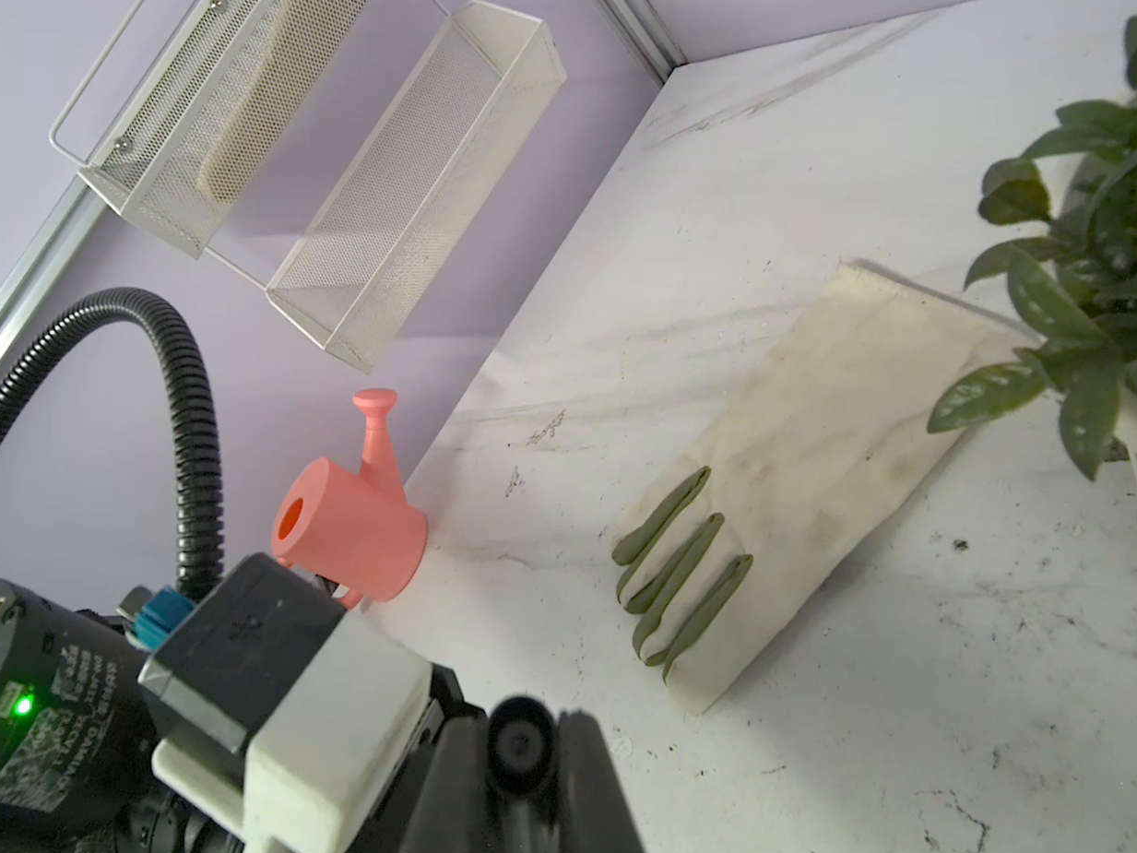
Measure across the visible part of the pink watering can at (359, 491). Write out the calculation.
Actual size ≈ 12.8 cm
Endpoints: (314, 461), (426, 536)
Size in the image = √((426 − 314)² + (536 − 461)²) = 135 px
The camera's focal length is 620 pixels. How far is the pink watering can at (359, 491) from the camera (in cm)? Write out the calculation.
Distance = focal length × actual size ÷ size in the image = 620 × 12.8 ÷ 135 = 58.8 cm
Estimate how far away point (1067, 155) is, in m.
0.157
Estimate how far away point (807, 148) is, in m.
0.492
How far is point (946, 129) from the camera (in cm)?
40.4
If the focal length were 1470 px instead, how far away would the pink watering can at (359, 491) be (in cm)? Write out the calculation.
Distance = focal length × actual size ÷ size in the image = 1470 × 12.8 ÷ 135 = 139.4 cm
